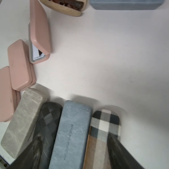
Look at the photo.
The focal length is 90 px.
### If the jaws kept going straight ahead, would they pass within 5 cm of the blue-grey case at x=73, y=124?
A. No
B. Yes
A

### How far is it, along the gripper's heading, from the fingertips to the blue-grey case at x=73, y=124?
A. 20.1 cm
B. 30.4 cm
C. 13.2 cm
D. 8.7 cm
D

